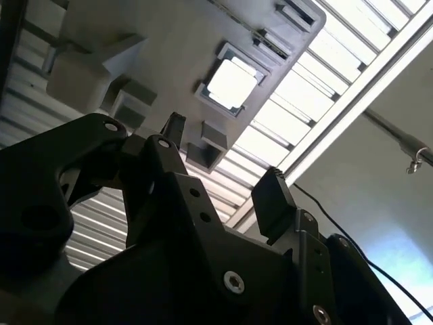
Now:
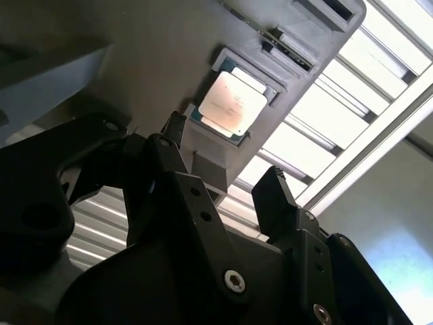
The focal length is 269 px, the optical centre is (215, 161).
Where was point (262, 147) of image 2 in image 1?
[253, 119]
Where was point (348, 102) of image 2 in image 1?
[317, 84]
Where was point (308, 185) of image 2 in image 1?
[290, 151]
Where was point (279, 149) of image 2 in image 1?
[267, 121]
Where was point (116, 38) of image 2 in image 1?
[149, 35]
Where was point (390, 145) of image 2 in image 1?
[351, 119]
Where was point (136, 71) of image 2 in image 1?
[162, 59]
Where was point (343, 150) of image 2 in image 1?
[316, 123]
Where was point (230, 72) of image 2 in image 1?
[230, 60]
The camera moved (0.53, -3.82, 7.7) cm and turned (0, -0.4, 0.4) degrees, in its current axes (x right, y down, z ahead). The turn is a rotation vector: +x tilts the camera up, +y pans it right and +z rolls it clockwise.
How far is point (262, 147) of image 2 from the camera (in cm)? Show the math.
In image 1: (253, 119)
Lens distortion: small
Corrected for the turn = (253, 119) rotated by (0, 0.4, -0.4) degrees = (255, 119)
Disparity in y = 119 - 147 = -28 px
Pixels from centre = 119 - 161 = -42 px
Depth = (focal length × move down - pixels from centre × move ahead) / disparity = (269 × (-3.82) - (-42) × 7.7) / (-28) = (-1027.58 - (-323.4)) / (-28) = -704.18 / (-28) = 25.1 cm
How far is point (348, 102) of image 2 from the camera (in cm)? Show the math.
In image 1: (317, 84)
Lens distortion: small
Corrected for the turn = (317, 84) rotated by (0, 0.4, -0.4) degrees = (319, 83)
Disparity in x = 319 - 348 = -29 px
Pixels from centre = 319 - 215 = 104 px
Depth = (focal length × move right - pixels from centre × move ahead) / disparity = (269 × 0.53 - 104 × 7.7) / (-29) = (142.57 - 800.8) / (-29) = -658.23 / (-29) = 22.7 cm
